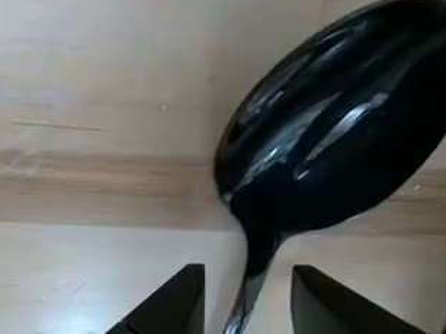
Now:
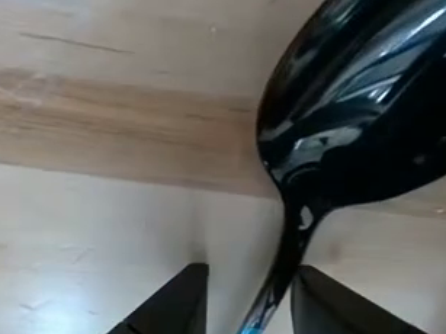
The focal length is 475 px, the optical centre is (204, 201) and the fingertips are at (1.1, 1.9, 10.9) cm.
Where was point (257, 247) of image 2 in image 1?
[227, 271]
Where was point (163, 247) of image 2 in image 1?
[146, 276]
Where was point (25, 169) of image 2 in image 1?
[25, 224]
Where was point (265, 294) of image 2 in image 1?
[239, 307]
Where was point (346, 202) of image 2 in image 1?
[299, 229]
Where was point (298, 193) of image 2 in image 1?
[257, 224]
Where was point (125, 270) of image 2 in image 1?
[116, 297]
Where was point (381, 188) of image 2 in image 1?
[326, 214]
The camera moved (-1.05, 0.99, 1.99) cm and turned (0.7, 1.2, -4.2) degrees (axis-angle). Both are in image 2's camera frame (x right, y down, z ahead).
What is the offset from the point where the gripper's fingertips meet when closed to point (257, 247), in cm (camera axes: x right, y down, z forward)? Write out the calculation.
Match in image 1: (227, 271)
Lens distortion: small
Corrected for the turn = (227, 271) rotated by (-0.7, -1.2, 4.2) degrees = (212, 278)
Parallax in x = 212 - 257 = -45 px
Pixels from centre = 212 - 204 = 8 px
Depth = (focal length * move right - pixels from centre * move ahead) / parallax = (475 * (-1.05) - 8 * 1.99) / (-45) = (-498.75 - 15.92) / (-45) = -514.67 / (-45) = 11.4 cm
Right of the camera = (x - centre x) * depth / focal length = (257 - 204) * 11.4 / 475 = 1.3 cm
Down from the camera = (y - centre y) * depth / focal length = (247 - 201) * 11.4 / 475 = 1.1 cm
Offset = (right, down, depth) - fingertips = (1.3, 1.1, 11.4) - (1.1, 1.9, 10.9) = (0.2, -0.8, 0.5) cm
Is that point where the fingertips would close? maybe
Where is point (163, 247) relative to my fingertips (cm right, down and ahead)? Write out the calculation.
Match in image 1: (146, 276)
Lens distortion: small
Corrected for the turn = (146, 276) rotated by (-0.7, -1.2, 4.2) degrees = (130, 277)
Parallax in x = 130 - 163 = -33 px
Pixels from centre = 130 - 204 = -74 px
Depth = (focal length * move right - pixels from centre * move ahead) / parallax = (475 * (-1.05) - (-74) * 1.99) / (-33) = (-498.75 - (-147.26)) / (-33) = -351.49 / (-33) = 10.7 cm
Right of the camera = (x - centre x) * depth / focal length = (163 - 204) * 10.7 / 475 = -0.9 cm
Down from the camera = (y - centre y) * depth / focal length = (247 - 201) * 10.7 / 475 = 1.0 cm
Offset = (right, down, depth) - fingertips = (-0.9, 1.0, 10.7) - (1.1, 1.9, 10.9) = (-2.0, -0.9, -0.2) cm
Is that point where the fingertips would close? yes
